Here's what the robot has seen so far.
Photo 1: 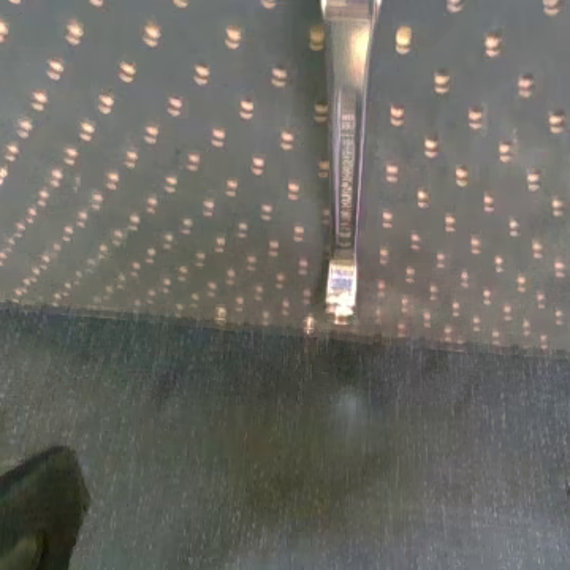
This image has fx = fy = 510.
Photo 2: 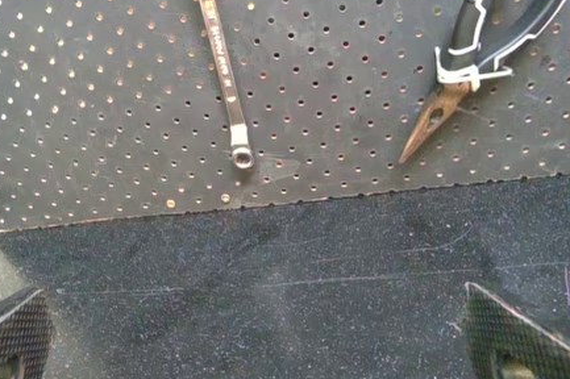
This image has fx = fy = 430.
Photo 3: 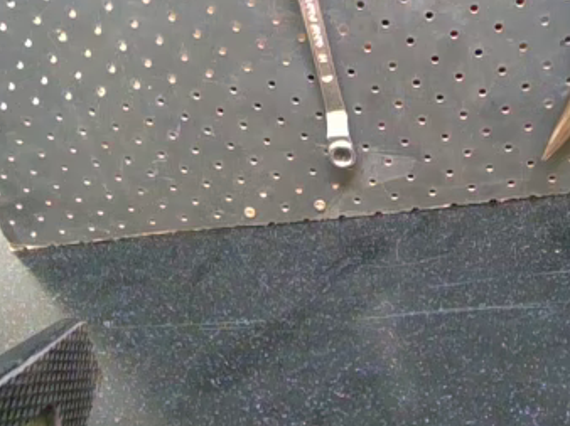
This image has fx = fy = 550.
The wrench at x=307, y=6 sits 24.8 centimeters from the gripper's fingertips.
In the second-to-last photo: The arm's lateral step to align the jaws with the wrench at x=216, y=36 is 3.8 centimeters to the left.
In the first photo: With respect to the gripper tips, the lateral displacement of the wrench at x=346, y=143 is 0.2 centimeters to the right.
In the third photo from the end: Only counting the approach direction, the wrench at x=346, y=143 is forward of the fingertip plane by 11.9 centimeters.
